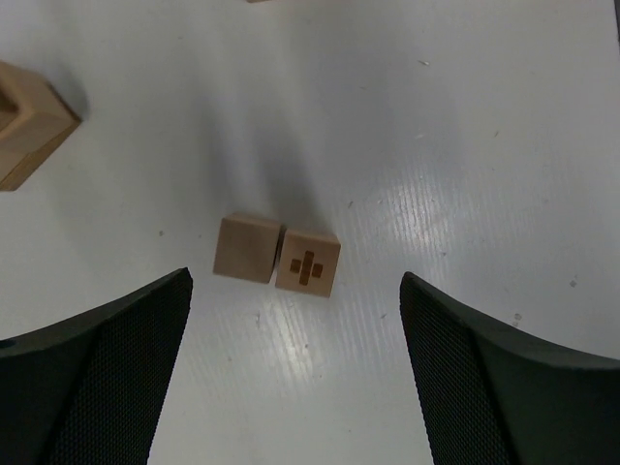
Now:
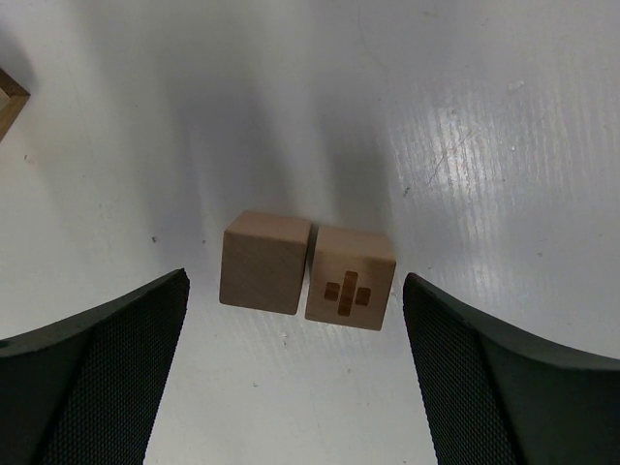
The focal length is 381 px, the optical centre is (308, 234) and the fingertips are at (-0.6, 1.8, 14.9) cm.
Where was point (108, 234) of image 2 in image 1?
[125, 229]
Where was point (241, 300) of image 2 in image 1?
[230, 271]
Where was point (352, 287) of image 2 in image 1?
[309, 263]
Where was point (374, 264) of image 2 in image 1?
[325, 246]
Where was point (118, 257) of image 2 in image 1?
[130, 247]
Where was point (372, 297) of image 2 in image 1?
[323, 271]
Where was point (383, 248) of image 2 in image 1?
[332, 237]
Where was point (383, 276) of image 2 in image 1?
[331, 255]
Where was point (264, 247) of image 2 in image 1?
[250, 231]
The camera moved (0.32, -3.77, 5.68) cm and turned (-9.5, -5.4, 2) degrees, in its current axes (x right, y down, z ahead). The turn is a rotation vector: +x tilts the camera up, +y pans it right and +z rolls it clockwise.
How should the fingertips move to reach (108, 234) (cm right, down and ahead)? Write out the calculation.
In image 1: (125, 229)
Lens distortion: small
Corrected for the turn = (125, 229) rotated by (9.5, 5.4, -2) degrees = (164, 172)
Shift in y = 172 − 234 = -62 px
Pixels from centre = 172 − 234 = -62 px
Depth = (focal length × move down − pixels from centre × move ahead) ÷ shift = (381 × (-3.77) − (-62) × 5.68) ÷ (-62) = (-1436.37 − (-352.16)) ÷ (-62) = -1084.21 ÷ (-62) = 17.5 cm
Right of the camera = (x − centre x) × depth ÷ focal length = (108 − 308) × 17.5 ÷ 381 = -9.2 cm
Down from the camera = (y − centre y) × depth ÷ focal length = (234 − 234) × 17.5 ÷ 381 = 0.0 cm
From the fingertips = (right, down, depth) − fingertips = (-9.2, 0.0, 17.5) − (-0.6, 1.8, 14.9) = (-8.6, -1.8, 2.6) cm
Is that point where the fingertips would close? no
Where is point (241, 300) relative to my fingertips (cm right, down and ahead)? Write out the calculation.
In image 1: (230, 271)
Lens distortion: small
Corrected for the turn = (230, 271) rotated by (9.5, 5.4, -2) degrees = (267, 210)
Shift in y = 210 − 300 = -90 px
Pixels from centre = 210 − 234 = -24 px
Depth = (focal length × move down − pixels from centre × move ahead) ÷ shift = (381 × (-3.77) − (-24) × 5.68) ÷ (-90) = (-1436.37 − (-136.32)) ÷ (-90) = -1300.05 ÷ (-90) = 14.4 cm
Right of the camera = (x − centre x) × depth ÷ focal length = (241 − 308) × 14.4 ÷ 381 = -2.5 cm
Down from the camera = (y − centre y) × depth ÷ focal length = (300 − 234) × 14.4 ÷ 381 = 2.5 cm
From the fingertips = (right, down, depth) − fingertips = (-2.5, 2.5, 14.4) − (-0.6, 1.8, 14.9) = (-1.9, 0.7, -0.5) cm
Is that point where the fingertips would close? yes
